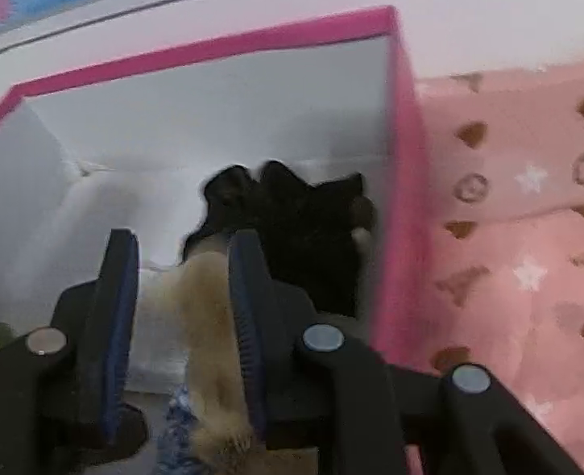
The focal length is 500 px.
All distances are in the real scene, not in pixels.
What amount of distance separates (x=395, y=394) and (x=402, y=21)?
235 millimetres

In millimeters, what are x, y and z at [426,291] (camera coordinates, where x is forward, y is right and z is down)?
(255, 71, 30)

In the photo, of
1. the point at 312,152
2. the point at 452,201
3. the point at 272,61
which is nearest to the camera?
the point at 272,61

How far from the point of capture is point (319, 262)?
0.232 metres

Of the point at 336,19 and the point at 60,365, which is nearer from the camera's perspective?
the point at 60,365

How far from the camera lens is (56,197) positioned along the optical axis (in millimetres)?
375

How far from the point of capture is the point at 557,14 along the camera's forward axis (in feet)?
0.758

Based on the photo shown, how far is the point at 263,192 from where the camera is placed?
25.7 centimetres

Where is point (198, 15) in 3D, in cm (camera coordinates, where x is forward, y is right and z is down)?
(28.6, -5.7, -13.9)

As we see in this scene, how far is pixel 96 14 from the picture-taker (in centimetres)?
29.3

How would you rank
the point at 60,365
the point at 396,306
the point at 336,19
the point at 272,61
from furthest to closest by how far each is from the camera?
1. the point at 272,61
2. the point at 336,19
3. the point at 396,306
4. the point at 60,365

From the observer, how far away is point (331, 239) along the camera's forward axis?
0.790ft

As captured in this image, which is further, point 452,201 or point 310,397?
point 452,201

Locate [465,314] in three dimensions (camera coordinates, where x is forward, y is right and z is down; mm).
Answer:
(241, 89, 42)

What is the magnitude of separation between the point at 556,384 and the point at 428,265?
0.096 metres

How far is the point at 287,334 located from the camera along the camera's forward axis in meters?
0.088

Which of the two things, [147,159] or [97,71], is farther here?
[147,159]

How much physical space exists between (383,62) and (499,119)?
82mm

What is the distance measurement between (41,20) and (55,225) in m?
0.165

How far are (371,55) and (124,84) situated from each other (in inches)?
6.41

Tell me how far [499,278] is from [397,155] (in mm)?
115

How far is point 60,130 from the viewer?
35.8cm

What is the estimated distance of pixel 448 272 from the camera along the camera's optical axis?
0.839 ft
